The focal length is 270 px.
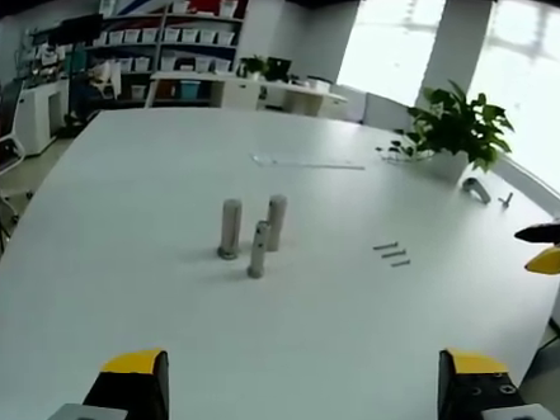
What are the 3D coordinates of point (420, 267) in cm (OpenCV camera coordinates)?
(20.3, 8.0, 34.4)

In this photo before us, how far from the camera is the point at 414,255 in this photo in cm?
36.7

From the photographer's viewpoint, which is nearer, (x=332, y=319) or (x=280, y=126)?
(x=332, y=319)

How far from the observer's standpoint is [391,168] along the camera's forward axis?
74.5 centimetres

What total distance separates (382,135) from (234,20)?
14.842 feet

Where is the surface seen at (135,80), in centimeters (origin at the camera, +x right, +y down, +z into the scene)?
(-267.2, -243.0, 402.4)

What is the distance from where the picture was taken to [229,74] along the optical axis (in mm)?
3402

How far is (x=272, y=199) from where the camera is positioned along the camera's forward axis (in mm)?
292

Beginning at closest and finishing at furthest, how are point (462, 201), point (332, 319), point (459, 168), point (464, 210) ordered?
point (332, 319) → point (464, 210) → point (462, 201) → point (459, 168)

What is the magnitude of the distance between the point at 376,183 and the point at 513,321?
0.422 m

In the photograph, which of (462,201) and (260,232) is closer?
(260,232)

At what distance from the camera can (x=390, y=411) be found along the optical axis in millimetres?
160

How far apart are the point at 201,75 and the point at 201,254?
308.0 cm

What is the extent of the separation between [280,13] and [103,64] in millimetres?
3474

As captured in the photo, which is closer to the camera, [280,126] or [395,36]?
[280,126]

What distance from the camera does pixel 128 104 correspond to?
398.3cm

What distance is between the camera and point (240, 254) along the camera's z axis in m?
0.303

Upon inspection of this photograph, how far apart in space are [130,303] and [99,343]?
2.00 inches

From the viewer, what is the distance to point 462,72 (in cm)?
203.3

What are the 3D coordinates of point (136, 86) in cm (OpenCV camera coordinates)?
(-261.3, -228.3, 402.6)

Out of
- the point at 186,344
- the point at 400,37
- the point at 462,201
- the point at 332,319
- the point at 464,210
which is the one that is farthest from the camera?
the point at 400,37

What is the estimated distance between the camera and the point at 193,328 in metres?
0.208

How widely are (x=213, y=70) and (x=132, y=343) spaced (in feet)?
17.233
